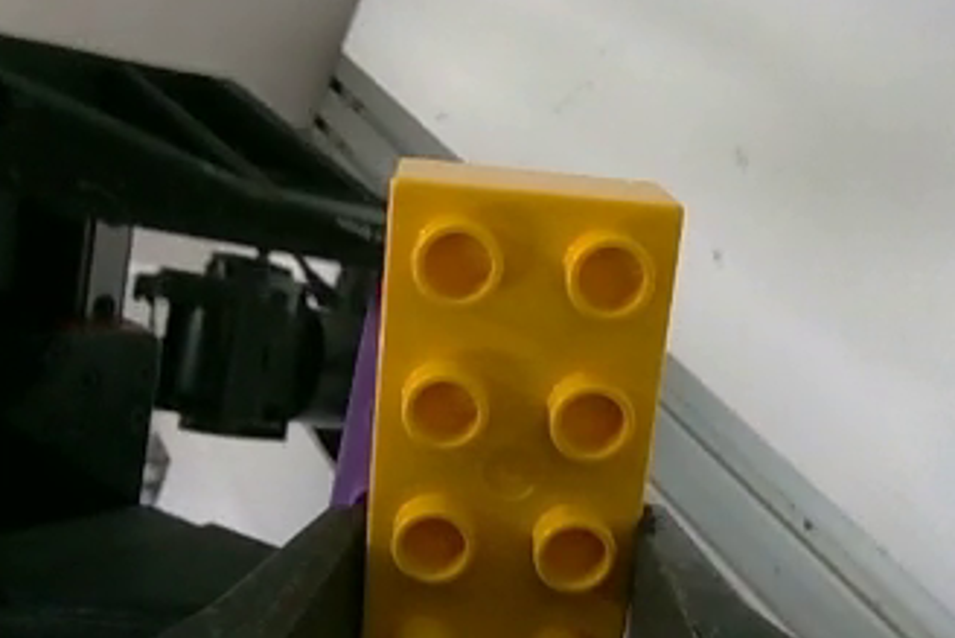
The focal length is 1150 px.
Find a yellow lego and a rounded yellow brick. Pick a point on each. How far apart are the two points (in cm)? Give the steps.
Yellow lego: at (525, 313), depth ≈ 12.1 cm
Rounded yellow brick: at (577, 549), depth ≈ 12.7 cm
Offset across the image ≈ 2.6 cm
Depth offset = 12.7 - 12.1 = 0.6 cm
Distance = √(offset across the image² + depth offset²) = √(2.6² + 0.6²) = 2.7 cm
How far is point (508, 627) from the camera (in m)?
0.130
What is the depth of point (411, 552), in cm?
12.7
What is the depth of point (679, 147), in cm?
49.1
